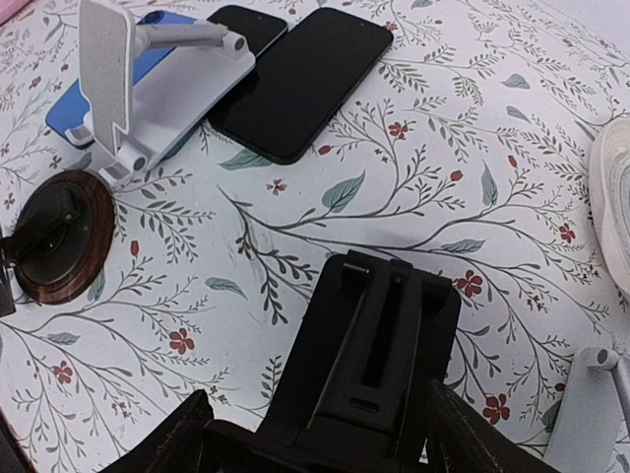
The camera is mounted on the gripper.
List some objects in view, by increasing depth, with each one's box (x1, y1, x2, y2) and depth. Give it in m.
round brown wooden stand: [15, 170, 115, 304]; 0.164 m
white phone stand: [67, 0, 255, 188]; 0.187 m
black smartphone: [207, 8, 393, 165]; 0.206 m
black smartphone: [208, 5, 288, 59]; 0.223 m

